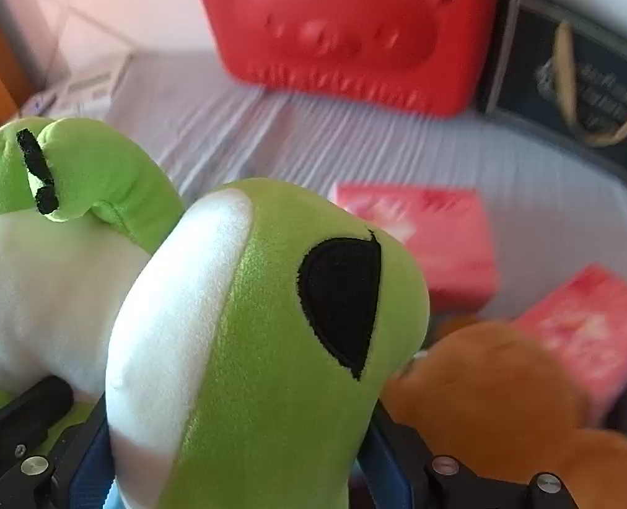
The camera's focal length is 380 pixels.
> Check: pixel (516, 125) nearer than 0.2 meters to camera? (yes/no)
No.
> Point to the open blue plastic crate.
I don't see an open blue plastic crate.
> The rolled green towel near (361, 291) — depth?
This photo doesn't show any rolled green towel.
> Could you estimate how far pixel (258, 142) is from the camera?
~0.381 meters.
